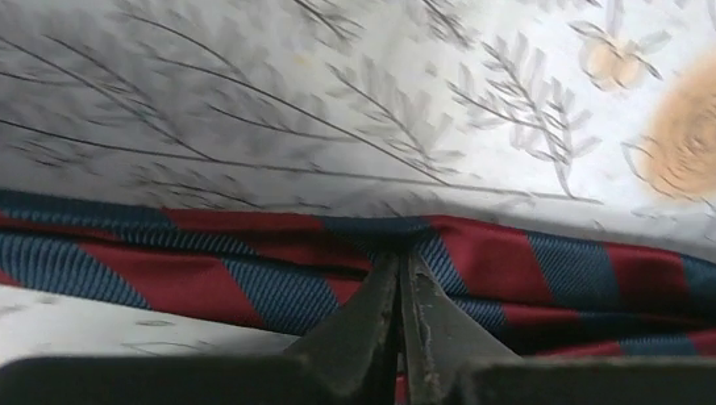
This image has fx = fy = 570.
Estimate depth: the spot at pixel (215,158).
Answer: 5 in
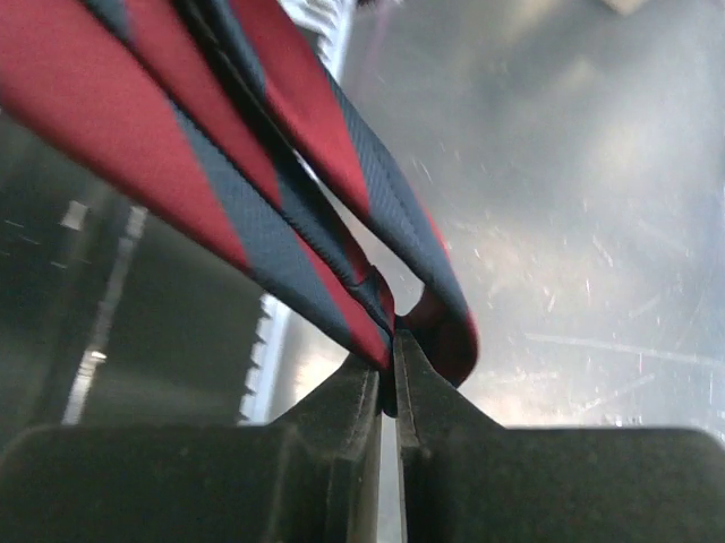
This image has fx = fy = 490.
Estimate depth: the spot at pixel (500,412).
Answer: 10 in
